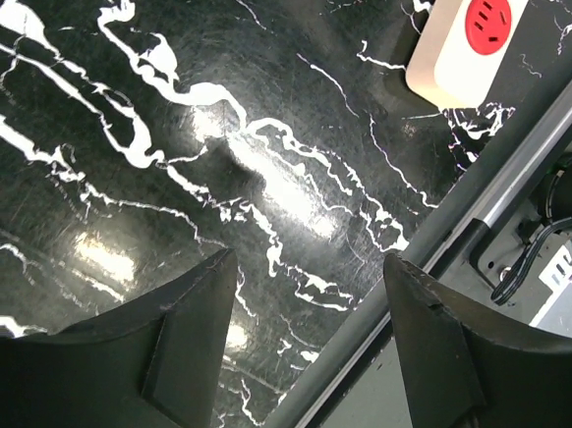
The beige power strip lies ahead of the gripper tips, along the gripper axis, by 153 mm.
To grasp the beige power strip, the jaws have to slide right.
